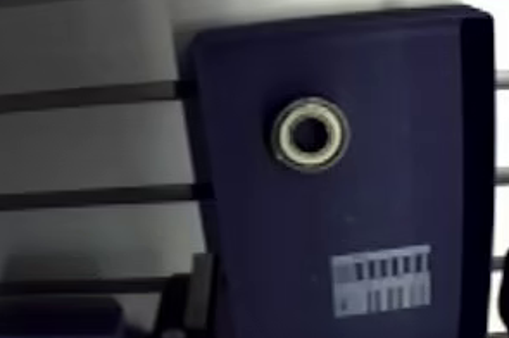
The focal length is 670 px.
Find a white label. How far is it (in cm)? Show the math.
Location: (383, 275)
Endpoints: (334, 287), (430, 275)
Size in the image = sqrt((430 - 334)^2 + (287 - 275)^2) = 97 px
Physical size ≈ 5.0 cm
Depth = focal length * physical size / size in the image = 670 * 5.0 / 97 = 34.5 cm
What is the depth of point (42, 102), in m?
0.299
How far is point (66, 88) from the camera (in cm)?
29.2
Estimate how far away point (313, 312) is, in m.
0.335
